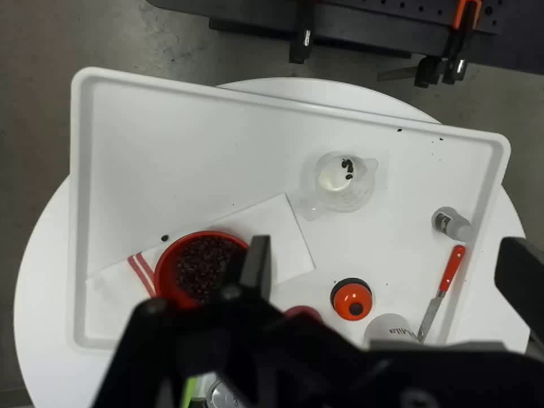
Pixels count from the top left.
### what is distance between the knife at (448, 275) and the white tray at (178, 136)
~504 mm

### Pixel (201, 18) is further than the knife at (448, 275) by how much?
~610 mm

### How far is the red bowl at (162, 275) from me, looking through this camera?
~652 mm

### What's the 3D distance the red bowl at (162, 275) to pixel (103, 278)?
~115 mm

